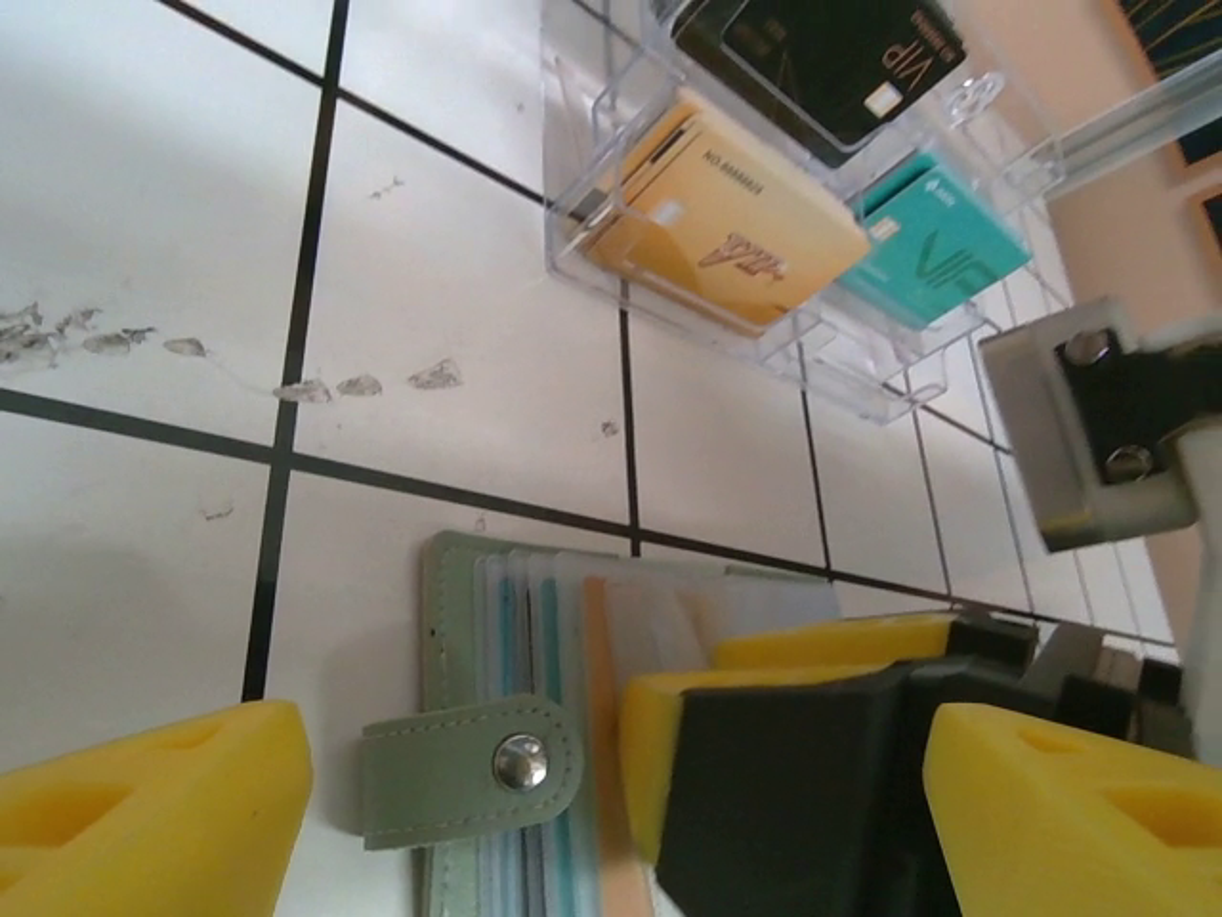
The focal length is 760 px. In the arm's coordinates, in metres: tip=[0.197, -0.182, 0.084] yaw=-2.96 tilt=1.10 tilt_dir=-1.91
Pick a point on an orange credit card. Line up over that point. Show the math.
Orange credit card: pixel (722, 228)
Where the gripper would land: (361, 758)
Offset right in the image ≈ 0.080 m
Offset up in the image ≈ 0.153 m
Image right, in the arm's axes = (cos(yaw), sin(yaw)) = (cos(-2.96), sin(-2.96)) = (-0.984, -0.181)
Image up, in the arm's axes = (-sin(yaw), cos(yaw)) = (0.181, -0.984)
Move = offset right · image right + offset up · image up = 0.080 · (-0.984, -0.181) + 0.153 · (0.181, -0.984) = (-0.051, -0.165) m
Target = tip + move = (0.197, -0.182) + (-0.051, -0.165) = (0.146, -0.347) m
Distance to move = √((-0.051)² + (-0.165)²) = 0.173 m
Already lined up (within 0.02 m)? 0.173 ≥ 0.02, so no
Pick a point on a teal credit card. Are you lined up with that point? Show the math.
Teal credit card: pixel (944, 247)
Where the gripper would land: (361, 758)
Offset right in the image ≈ 0.183 m
Offset up in the image ≈ 0.188 m
Image right, in the arm's axes = (cos(yaw), sin(yaw)) = (cos(-2.96), sin(-2.96)) = (-0.984, -0.181)
Image up, in the arm's axes = (-sin(yaw), cos(yaw)) = (0.181, -0.984)
Move = offset right · image right + offset up · image up = 0.183 · (-0.984, -0.181) + 0.188 · (0.181, -0.984) = (-0.146, -0.218) m
Target = tip + move = (0.197, -0.182) + (-0.146, -0.218) = (0.051, -0.400) m
Distance to move = √((-0.146)² + (-0.218)²) = 0.262 m
Lined up (within 0.02 m)? 0.262 ≥ 0.02, so no
